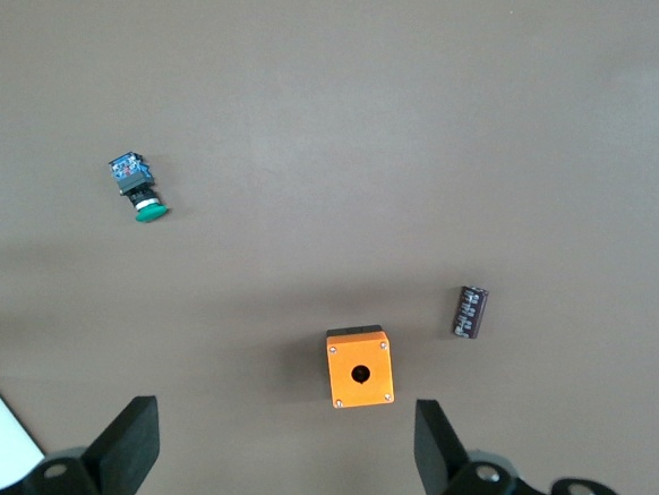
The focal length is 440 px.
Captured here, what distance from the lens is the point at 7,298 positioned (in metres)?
0.556

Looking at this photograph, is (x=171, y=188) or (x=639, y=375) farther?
(x=639, y=375)

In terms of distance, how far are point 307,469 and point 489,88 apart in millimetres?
547

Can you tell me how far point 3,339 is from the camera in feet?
1.843

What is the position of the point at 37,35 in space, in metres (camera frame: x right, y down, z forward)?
(-0.356, -0.258, 0.524)

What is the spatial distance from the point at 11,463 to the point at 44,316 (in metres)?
0.184

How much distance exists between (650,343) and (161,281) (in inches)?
25.33

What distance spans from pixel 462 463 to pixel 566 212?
528 mm

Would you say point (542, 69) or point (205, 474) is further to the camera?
point (205, 474)

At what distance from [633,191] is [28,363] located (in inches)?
32.04

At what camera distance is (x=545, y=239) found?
561 millimetres

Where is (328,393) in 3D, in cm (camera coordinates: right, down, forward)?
(-0.1, 19.3, 57.8)

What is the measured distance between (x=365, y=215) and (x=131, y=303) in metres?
0.321

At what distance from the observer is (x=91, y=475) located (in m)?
0.111

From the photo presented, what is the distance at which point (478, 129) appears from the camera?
1.790 ft

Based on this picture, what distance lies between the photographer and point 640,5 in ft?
1.750

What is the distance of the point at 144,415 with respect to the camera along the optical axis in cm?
13.6

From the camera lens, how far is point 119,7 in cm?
52.2

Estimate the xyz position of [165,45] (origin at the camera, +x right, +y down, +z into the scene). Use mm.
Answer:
(-199, -246, 528)

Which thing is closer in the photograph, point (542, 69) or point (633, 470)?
point (542, 69)

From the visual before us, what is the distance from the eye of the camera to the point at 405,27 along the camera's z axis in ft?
1.744
